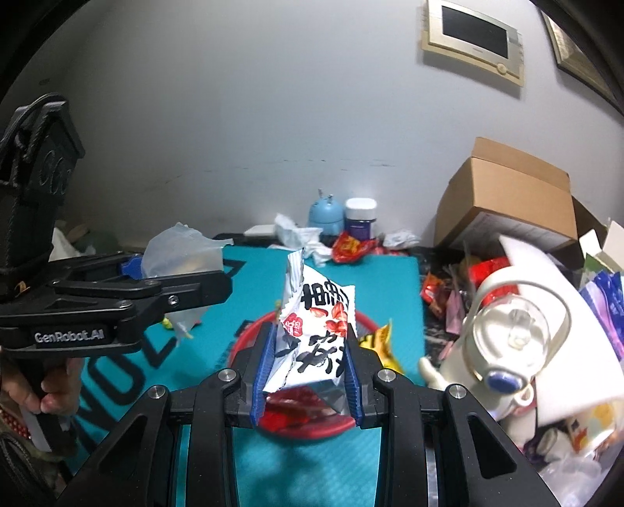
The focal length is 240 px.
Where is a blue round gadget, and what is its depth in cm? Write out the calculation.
Pixel: (326, 215)
Edge pixels: (311, 206), (343, 222)
Span in pixels = sqrt((343 - 311)^2 + (222 - 206)^2) = 36 px
Real span: about 8.0 cm
Distance from the camera = focal length * real span / span in pixels = 240 * 8.0 / 36 = 53.3 cm
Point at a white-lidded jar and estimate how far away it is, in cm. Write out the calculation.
Pixel: (360, 210)
Edge pixels: (359, 240), (361, 197)
Span in pixels = sqrt((361 - 359)^2 + (240 - 197)^2) = 43 px
Real span: about 9.5 cm
Distance from the camera = focal length * real span / span in pixels = 240 * 9.5 / 43 = 53.0 cm
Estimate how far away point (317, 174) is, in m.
0.534
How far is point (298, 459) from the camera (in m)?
0.192
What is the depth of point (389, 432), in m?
0.050
